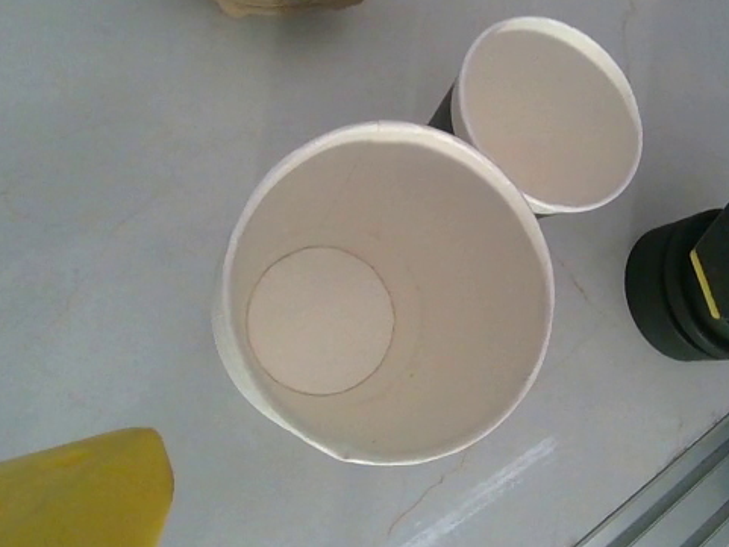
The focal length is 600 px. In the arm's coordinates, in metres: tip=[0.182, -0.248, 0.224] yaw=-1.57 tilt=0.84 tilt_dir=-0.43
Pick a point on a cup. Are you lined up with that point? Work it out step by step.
Cup: pixel (440, 268)
Where the gripper would land if lowered straight down: (372, 443)
Offset right in the image ≈ 0.037 m
Offset up in the image ≈ 0.057 m
Image right, in the arm's axes = (cos(yaw), sin(yaw)) = (cos(-1.57), sin(-1.57)) = (0.001, -1.000)
Image up, in the arm's axes = (-sin(yaw), cos(yaw)) = (1.000, 0.001)
Move = offset right · image right + offset up · image up = 0.037 · (0.001, -1.000) + 0.057 · (1.000, 0.001) = (0.057, -0.037) m
Goal = tip + move = (0.182, -0.248) + (0.057, -0.037) = (0.239, -0.285) m
Length of the move = √(0.057² + (-0.037)²) = 0.068 m
Lined up (within 0.02 m)? 0.068 ≥ 0.02, so no
